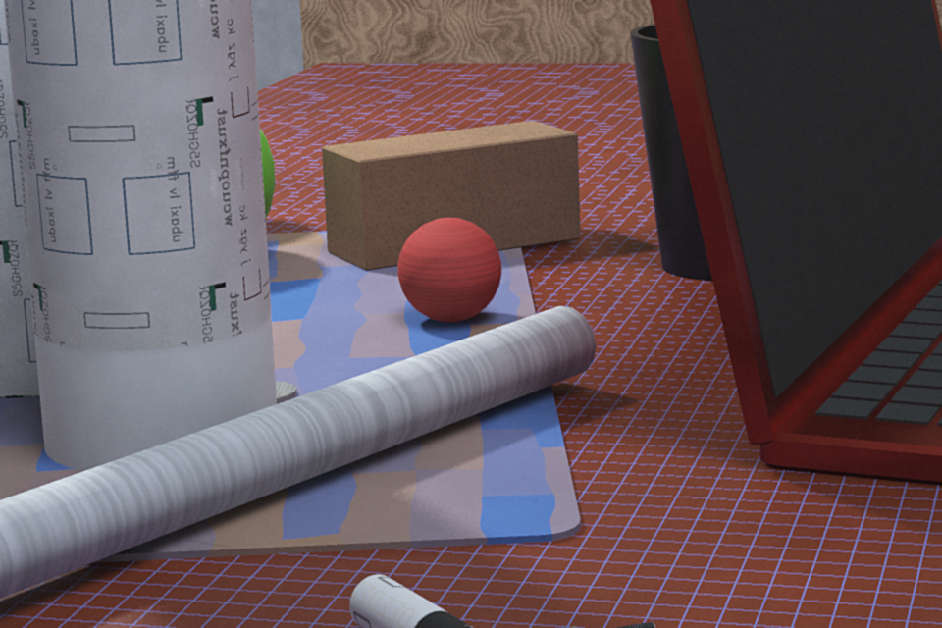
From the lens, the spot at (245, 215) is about 703 mm away.
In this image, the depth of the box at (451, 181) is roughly 963 mm.
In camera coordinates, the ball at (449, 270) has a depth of 845 mm.
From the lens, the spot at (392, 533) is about 642 mm away.
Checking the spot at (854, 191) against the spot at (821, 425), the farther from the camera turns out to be the spot at (854, 191).
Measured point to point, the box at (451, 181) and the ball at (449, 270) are 125 mm apart.
